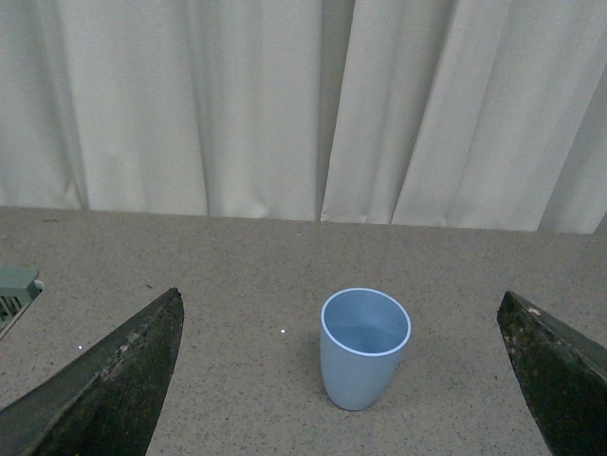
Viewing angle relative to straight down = 57 deg
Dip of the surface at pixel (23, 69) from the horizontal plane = 88 deg
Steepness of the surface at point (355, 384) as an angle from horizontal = 81 deg
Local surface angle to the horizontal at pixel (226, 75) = 90 deg
